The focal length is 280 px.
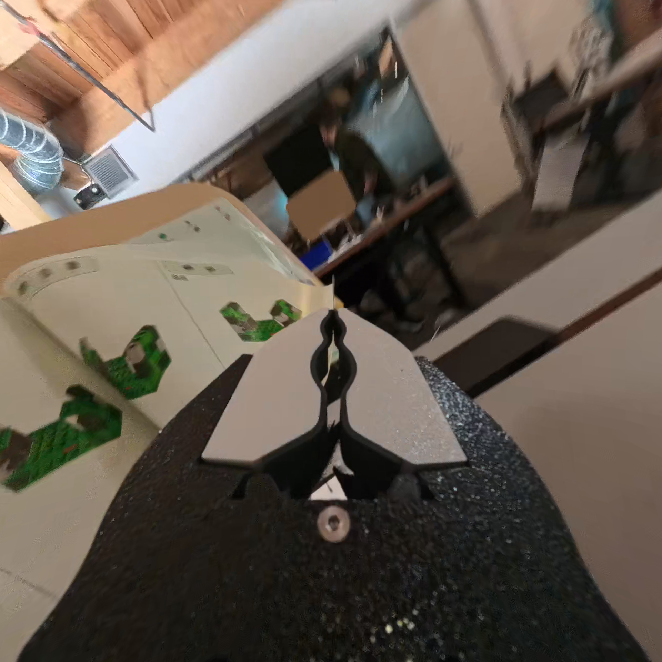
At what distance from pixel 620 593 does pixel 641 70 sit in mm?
2546

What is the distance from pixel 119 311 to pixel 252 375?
0.14 meters

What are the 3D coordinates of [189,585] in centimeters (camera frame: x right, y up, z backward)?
(-2.2, -3.9, -4.2)

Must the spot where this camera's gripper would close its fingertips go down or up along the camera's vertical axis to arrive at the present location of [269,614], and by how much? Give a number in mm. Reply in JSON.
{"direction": "down", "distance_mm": 50}

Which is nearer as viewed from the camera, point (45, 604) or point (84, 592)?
point (84, 592)

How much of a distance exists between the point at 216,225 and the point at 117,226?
8.1cm

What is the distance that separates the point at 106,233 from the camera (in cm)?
22.1

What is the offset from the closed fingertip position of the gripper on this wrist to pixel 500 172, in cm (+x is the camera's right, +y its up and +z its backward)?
(221.1, 205.4, -348.1)

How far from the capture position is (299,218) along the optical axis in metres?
1.45

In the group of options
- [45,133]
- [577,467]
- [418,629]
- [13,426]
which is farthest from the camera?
[45,133]

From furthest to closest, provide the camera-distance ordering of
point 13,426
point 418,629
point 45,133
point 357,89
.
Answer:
point 357,89 > point 45,133 > point 13,426 > point 418,629

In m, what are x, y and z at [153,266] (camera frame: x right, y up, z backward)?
(-0.130, 0.047, -0.204)

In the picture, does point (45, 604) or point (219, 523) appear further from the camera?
point (45, 604)

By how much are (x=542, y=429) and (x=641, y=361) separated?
0.11 meters

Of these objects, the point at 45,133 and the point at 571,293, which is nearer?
the point at 571,293

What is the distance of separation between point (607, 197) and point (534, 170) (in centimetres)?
69.6

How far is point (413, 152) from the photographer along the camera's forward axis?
3.53 meters

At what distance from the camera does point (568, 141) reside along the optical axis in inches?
79.04

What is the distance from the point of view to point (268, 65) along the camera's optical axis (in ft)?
9.86

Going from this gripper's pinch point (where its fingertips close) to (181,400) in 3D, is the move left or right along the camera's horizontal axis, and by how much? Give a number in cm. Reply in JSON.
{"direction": "left", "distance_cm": 8.9}

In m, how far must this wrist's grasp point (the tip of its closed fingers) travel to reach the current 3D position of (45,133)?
3.21

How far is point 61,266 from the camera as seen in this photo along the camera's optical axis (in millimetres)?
179

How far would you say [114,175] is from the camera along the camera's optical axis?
310.5 centimetres

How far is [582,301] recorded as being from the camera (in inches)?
14.52

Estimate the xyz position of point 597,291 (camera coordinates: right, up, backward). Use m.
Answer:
(0.352, 0.052, -0.367)

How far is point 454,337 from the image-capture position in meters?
0.47

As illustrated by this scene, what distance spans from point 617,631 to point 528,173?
420.3 cm
